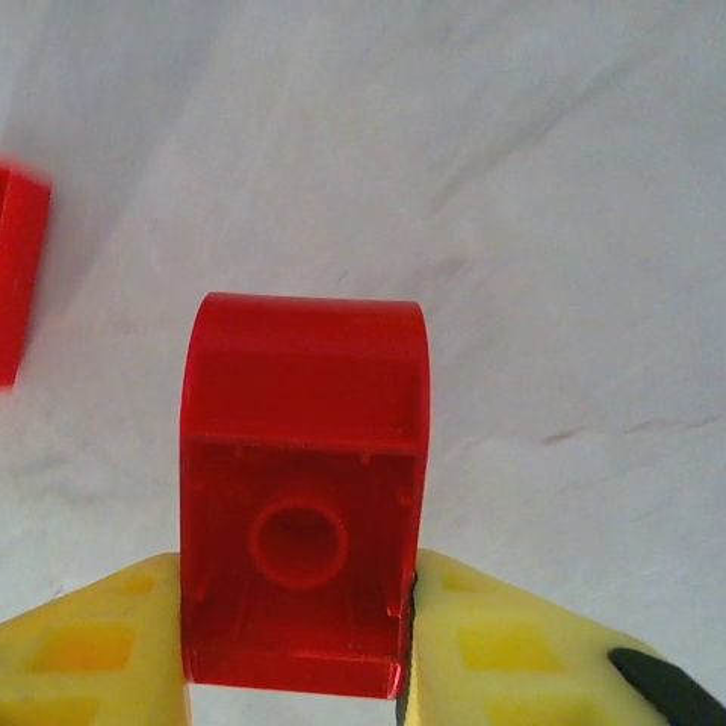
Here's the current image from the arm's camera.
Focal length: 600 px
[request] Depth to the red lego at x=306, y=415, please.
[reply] about 7.5 cm
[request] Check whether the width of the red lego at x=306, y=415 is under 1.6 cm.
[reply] nope
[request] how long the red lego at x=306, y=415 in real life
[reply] about 5.3 cm
